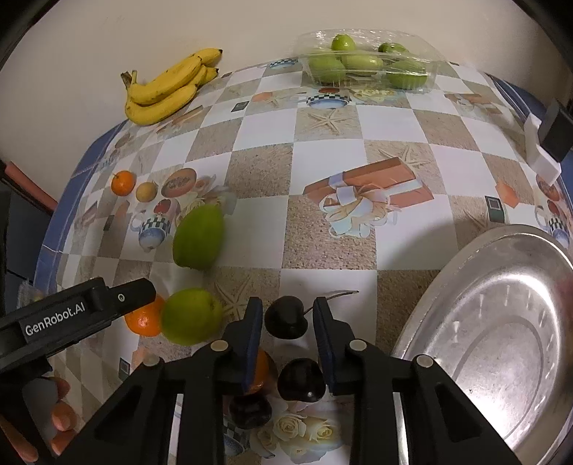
distance camera the spot at pixel (313, 262)
Round it.
Answer: Estimated at 15 cm.
How far into the scene is the spot at pixel (365, 172), counting from the camera? Round it.
Answer: It's 17 cm away.
whether the spot at pixel (251, 241) is farther from the viewer than the spot at pixel (359, 374)
Answer: Yes
Which has the lower depth value, the spot at pixel (181, 371) or the spot at pixel (198, 229)?
Answer: I'd say the spot at pixel (181, 371).
Along the viewing direction, how far away is the spot at pixel (203, 111)? Round it.
Answer: Approximately 29 cm.
